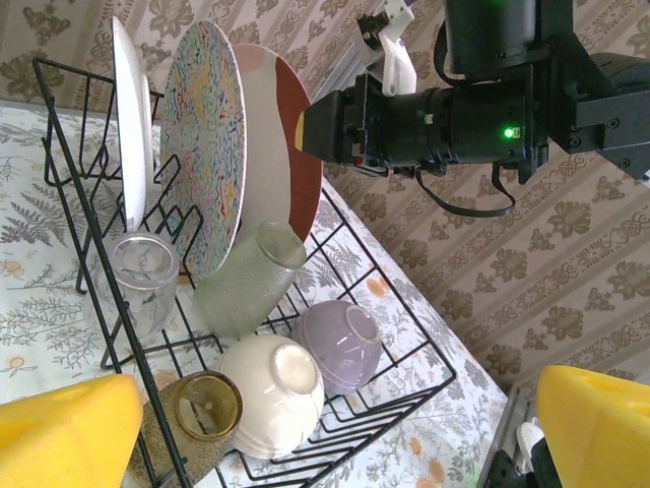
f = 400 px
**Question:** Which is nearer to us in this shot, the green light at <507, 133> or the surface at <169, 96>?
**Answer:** The green light at <507, 133> is the nearer one.

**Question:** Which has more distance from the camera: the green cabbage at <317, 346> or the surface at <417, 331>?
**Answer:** I don't see the green cabbage anywhere in the frame.

